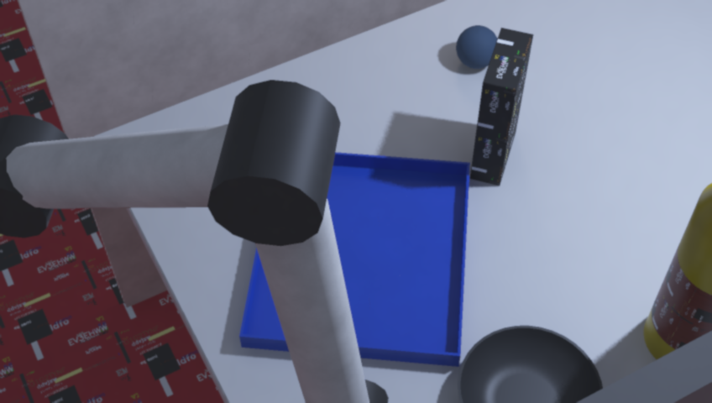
Operator: Could you work out the distance between the ball located at (476, 46) and the box located at (500, 105)? A rough figure will do.
Robot: 21 cm
Operator: Distance from camera to the tray located at (389, 259): does it exceed 250 cm?
Robot: no
Operator: Find the depth of the box located at (500, 105). A rough figure will do.
Robot: 116 cm
